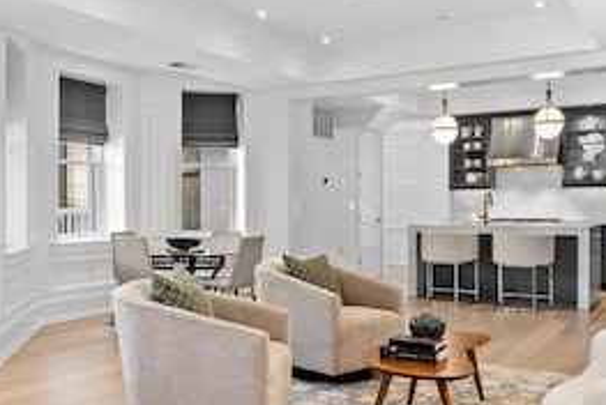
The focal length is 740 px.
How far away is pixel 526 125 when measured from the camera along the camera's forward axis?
11148mm

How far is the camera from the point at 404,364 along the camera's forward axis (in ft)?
12.7

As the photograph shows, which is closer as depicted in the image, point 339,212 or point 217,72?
point 217,72

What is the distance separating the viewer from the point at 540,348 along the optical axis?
254 inches

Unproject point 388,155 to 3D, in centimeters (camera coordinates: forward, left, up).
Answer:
(1267, -136, 79)

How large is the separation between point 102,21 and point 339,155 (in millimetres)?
5684

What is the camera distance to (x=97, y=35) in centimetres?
616

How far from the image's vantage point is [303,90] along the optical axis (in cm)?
928

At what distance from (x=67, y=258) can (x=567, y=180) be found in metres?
7.14

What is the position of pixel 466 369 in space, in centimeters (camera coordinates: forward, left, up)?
(382, -78, -82)

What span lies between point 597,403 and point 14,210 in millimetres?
5380

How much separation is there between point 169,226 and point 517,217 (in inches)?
214

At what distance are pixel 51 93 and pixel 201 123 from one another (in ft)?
7.88

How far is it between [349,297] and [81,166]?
149 inches

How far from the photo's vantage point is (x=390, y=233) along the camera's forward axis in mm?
12821

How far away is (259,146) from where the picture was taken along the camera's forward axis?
30.9 ft

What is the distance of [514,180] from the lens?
452 inches

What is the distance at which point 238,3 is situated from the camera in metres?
6.83

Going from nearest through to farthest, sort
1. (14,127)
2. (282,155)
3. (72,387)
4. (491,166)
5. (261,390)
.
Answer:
(261,390)
(72,387)
(14,127)
(282,155)
(491,166)

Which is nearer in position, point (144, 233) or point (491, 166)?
point (144, 233)

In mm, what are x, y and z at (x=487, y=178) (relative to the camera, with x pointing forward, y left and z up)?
(11624, -2685, 372)

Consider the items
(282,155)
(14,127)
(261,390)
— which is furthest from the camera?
(282,155)

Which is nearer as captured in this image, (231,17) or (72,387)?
(72,387)
